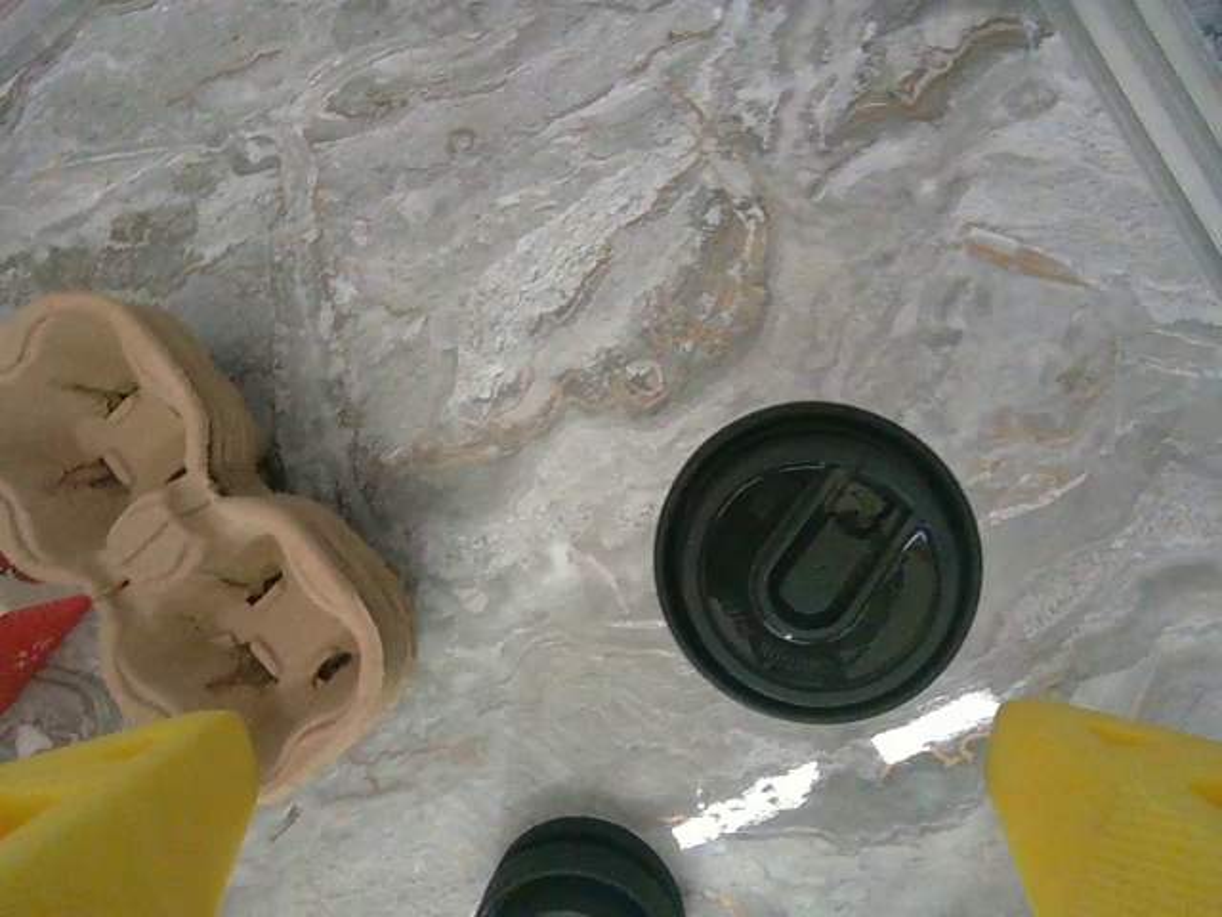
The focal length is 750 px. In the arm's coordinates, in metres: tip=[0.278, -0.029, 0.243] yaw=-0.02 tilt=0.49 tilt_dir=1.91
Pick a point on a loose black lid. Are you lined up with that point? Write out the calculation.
Loose black lid: at (579, 874)
Going straight down, the gripper lands at: (696, 596)
Offset right in the picture: about -0.056 m
Offset up in the picture: about -0.127 m
Picture right, in the arm's axes = (cos(yaw), sin(yaw)) = (cos(-0.02), sin(-0.02)) = (1.000, -0.020)
Picture up, in the arm's axes = (-sin(yaw), cos(yaw)) = (0.020, 1.000)
Move = offset right * picture right + offset up * picture up = -0.056 * (1.000, -0.020) + (-0.127) * (0.020, 1.000) = (-0.059, -0.126) m
New position = tip + move = (0.278, -0.029) + (-0.059, -0.126) = (0.219, -0.155) m
Length of the move = sqrt((-0.059)^2 + (-0.126)^2) = 0.139 m
Lined up (within 0.02 m)? 0.139 >= 0.02, so no
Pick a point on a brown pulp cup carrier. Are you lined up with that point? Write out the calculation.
Brown pulp cup carrier: at (191, 547)
Going straight down, the gripper lands at: (696, 596)
Offset right in the picture: about -0.198 m
Offset up in the picture: about 0.009 m
Picture right, in the arm's axes = (cos(yaw), sin(yaw)) = (cos(-0.02), sin(-0.02)) = (1.000, -0.020)
Picture up, in the arm's axes = (-sin(yaw), cos(yaw)) = (0.020, 1.000)
Move = offset right * picture right + offset up * picture up = -0.198 * (1.000, -0.020) + 0.009 * (0.020, 1.000) = (-0.198, 0.013) m
New position = tip + move = (0.278, -0.029) + (-0.198, 0.013) = (0.080, -0.016) m
Length of the move = sqrt((-0.198)^2 + 0.013^2) = 0.198 m
Lined up (within 0.02 m)? 0.198 >= 0.02, so no
